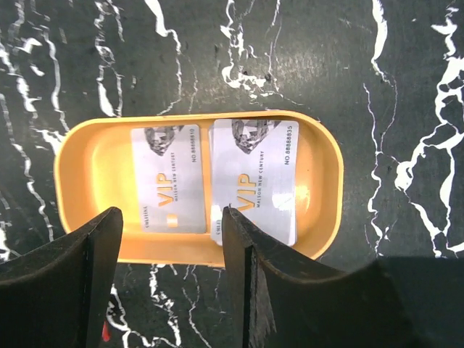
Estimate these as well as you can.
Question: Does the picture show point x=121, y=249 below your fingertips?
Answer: yes

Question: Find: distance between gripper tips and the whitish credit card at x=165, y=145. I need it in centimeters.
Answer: 10.0 cm

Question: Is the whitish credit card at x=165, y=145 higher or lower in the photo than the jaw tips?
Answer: higher

